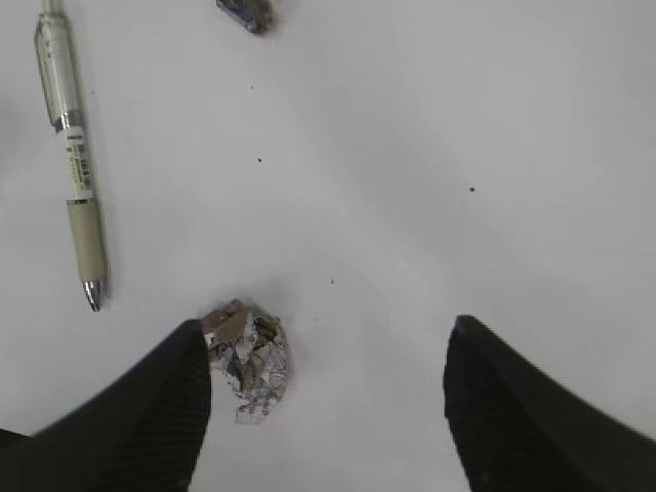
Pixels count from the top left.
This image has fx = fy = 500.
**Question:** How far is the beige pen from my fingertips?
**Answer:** about 19.6 centimetres

